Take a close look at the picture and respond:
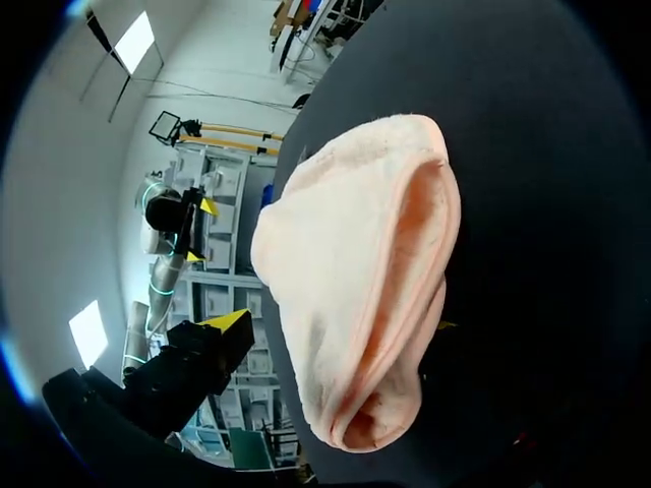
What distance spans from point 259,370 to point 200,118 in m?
2.896

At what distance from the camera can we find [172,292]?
1.850 feet

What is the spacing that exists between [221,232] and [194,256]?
147.5 centimetres

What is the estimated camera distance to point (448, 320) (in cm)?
8.4

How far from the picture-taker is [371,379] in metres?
0.072

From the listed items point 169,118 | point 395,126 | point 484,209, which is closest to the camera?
point 484,209

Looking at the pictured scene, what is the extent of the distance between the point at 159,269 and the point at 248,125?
82.90 inches

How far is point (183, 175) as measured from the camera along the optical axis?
1.594 metres

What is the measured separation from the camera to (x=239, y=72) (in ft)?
5.892

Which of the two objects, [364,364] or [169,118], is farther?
[169,118]

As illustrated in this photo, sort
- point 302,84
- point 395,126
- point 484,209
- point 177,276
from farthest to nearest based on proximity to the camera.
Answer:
point 302,84 > point 177,276 > point 395,126 > point 484,209

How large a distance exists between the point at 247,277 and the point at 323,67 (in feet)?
7.954

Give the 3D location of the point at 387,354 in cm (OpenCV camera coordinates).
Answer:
(2.2, 4.4, 7.2)

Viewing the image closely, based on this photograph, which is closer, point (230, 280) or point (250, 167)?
point (230, 280)

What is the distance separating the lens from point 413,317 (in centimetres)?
7.2

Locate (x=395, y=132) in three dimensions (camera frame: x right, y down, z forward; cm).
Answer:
(4.0, -6.7, 11.7)

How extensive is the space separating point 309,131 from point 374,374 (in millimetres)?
384

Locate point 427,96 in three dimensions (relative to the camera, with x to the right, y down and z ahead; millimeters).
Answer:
(60, -89, 99)

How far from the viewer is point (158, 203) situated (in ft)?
1.043

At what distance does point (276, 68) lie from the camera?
178.3 centimetres

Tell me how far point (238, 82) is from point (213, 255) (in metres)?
1.992

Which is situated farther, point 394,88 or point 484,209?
point 394,88

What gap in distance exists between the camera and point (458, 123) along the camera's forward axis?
81 millimetres
